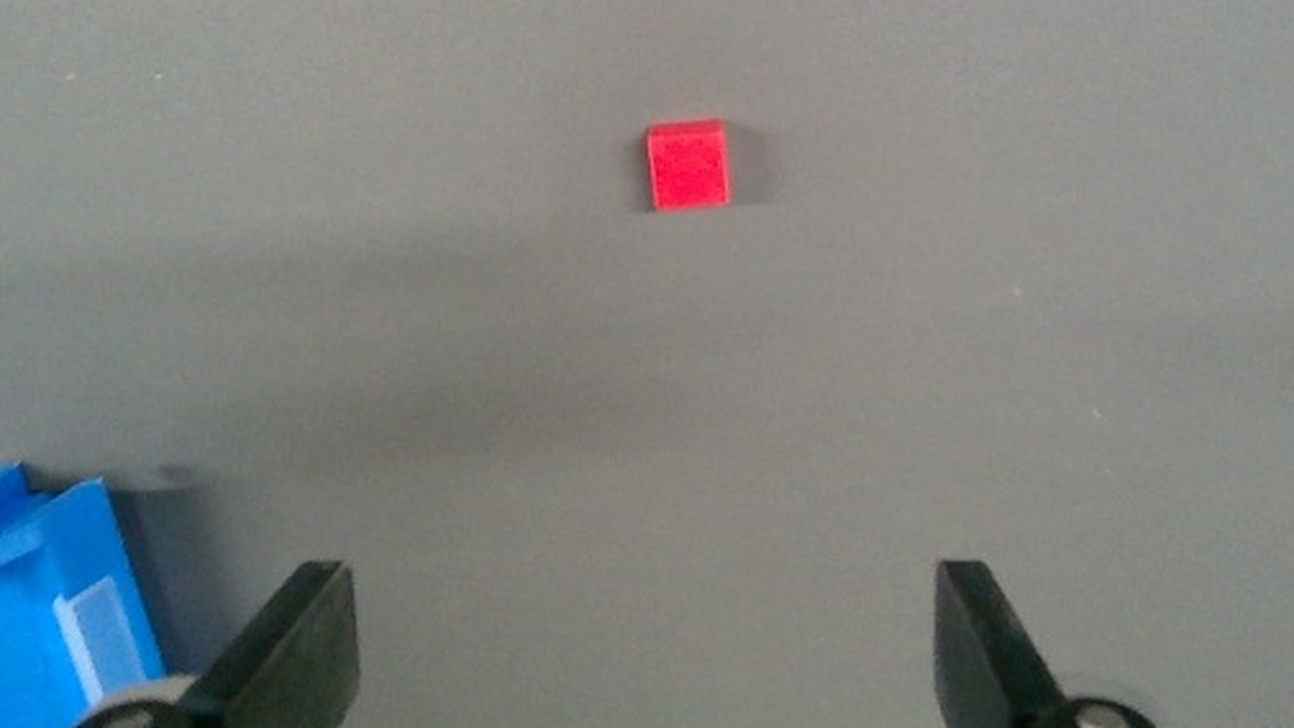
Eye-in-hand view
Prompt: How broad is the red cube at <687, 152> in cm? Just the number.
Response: 3.7

